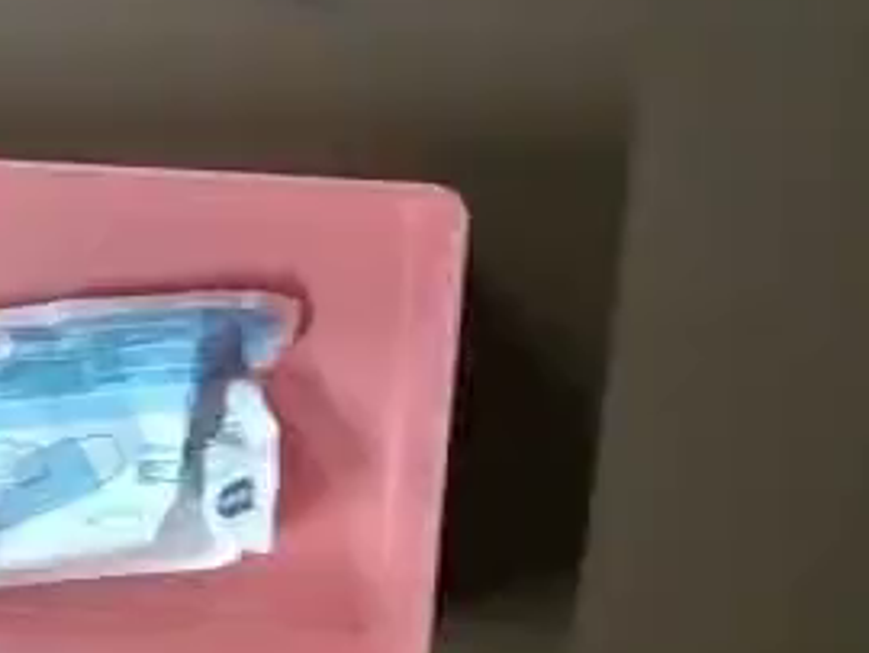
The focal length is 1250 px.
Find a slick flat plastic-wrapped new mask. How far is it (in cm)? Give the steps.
Location: (62, 442)
Opposite edges: (46, 305), (68, 580)
Size in pixels = √((68 − 46)² + (580 − 305)²) = 276 px
Real size ≈ 11.8 cm
Distance from the camera = focal length × real size / size in pixels = 1250 × 11.8 / 276 = 53.4 cm
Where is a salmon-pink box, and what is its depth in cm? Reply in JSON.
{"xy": [397, 448], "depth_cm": 52.8}
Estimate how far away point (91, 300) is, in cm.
50.6
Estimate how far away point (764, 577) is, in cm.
53.8
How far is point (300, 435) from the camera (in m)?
0.53
